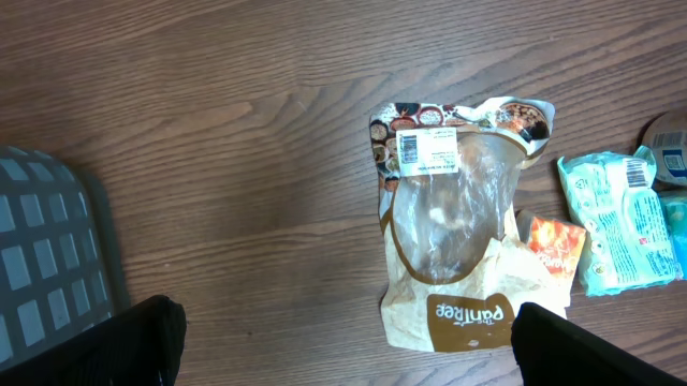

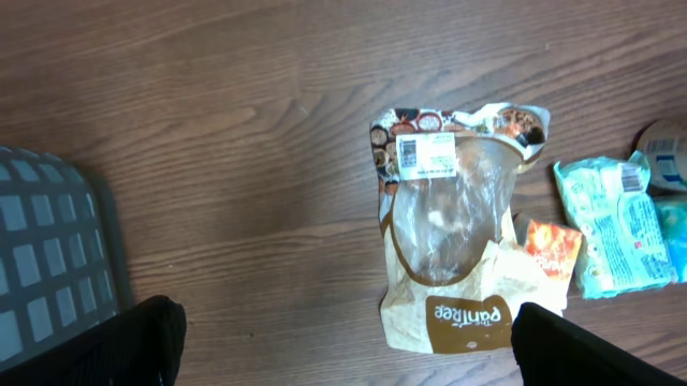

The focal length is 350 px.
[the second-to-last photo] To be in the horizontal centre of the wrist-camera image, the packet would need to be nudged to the left.
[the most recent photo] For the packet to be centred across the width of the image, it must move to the left.
